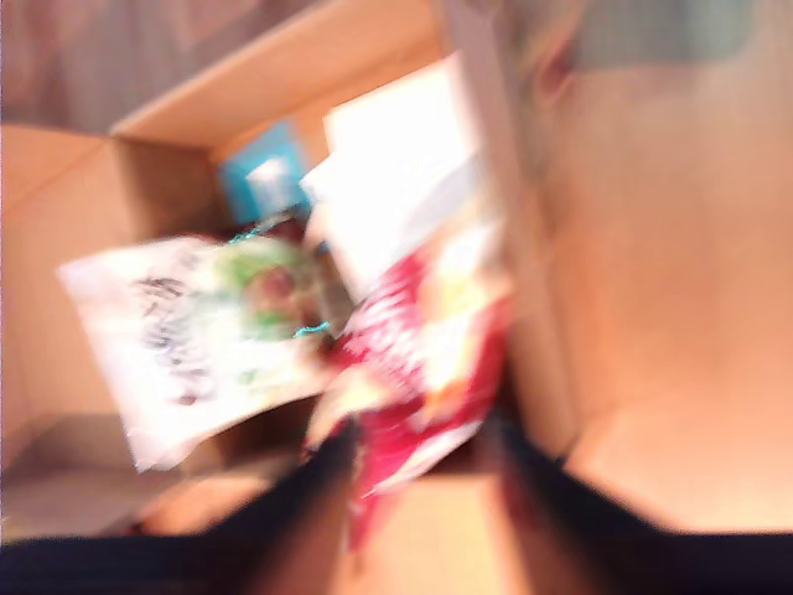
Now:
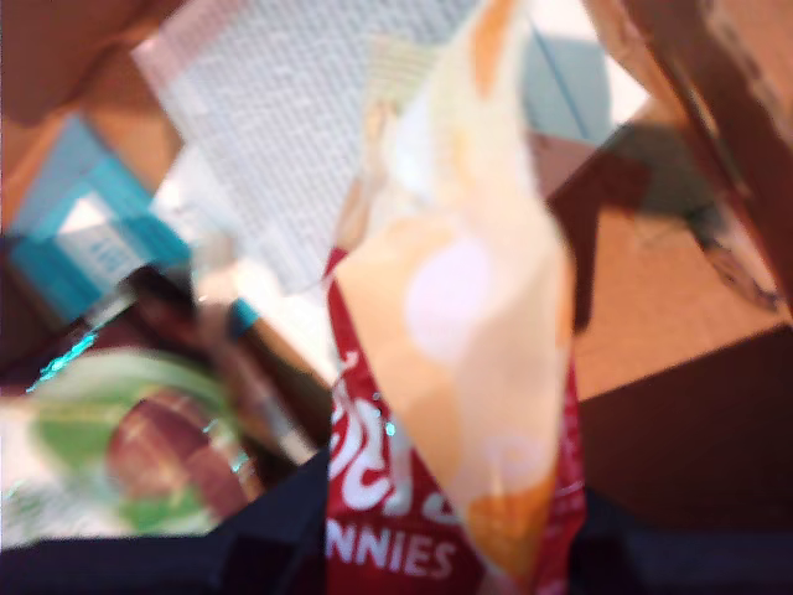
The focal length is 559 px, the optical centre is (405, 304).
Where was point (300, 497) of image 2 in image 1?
on the gripper
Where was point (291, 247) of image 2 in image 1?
[359, 224]
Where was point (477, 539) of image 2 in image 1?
moved
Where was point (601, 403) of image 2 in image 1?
hidden
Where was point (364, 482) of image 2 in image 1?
moved
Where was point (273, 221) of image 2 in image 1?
[355, 208]
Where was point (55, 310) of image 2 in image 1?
[231, 209]
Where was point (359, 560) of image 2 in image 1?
moved
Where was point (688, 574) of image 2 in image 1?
on the gripper
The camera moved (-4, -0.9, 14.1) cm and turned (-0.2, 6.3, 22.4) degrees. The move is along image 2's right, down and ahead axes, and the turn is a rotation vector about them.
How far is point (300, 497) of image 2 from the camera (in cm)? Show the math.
Same point in image 1: it moves with the camera, so can't triangulate
Depth by eye ≈ 9.0 cm
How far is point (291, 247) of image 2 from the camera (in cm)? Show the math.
Same point in image 1: (359, 224)
Lens distortion: small
Without the rotation = (359, 224) rotated by (0.2, -6.3, -22.4) degrees = (270, 257)
Parallax in x = 270 - 291 = -21 px
Pixels from centre = 270 - 405 = -135 px
Depth = (focal length × move right - pixels from centre × move ahead) / parallax = (559 × (-4) - (-135) × 14.1) / (-21) = (-2236 - (-1903.5)) / (-21) = -332.5 / (-21) = 15.8 cm
